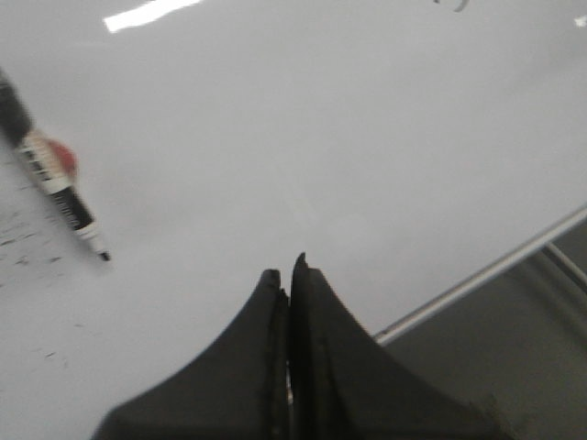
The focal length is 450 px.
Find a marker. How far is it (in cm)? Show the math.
Pixel: (29, 142)
Edges: (31, 178), (59, 162)
Size in the image = √((59 − 31)² + (178 − 162)²) = 32 px
Real size ≈ 1.9 cm
Distance from the camera = focal length × real size ÷ size in the image = 450 × 1.9 ÷ 32 = 26.7 cm
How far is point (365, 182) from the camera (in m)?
0.397
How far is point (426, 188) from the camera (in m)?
0.425
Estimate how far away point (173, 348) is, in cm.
37.3
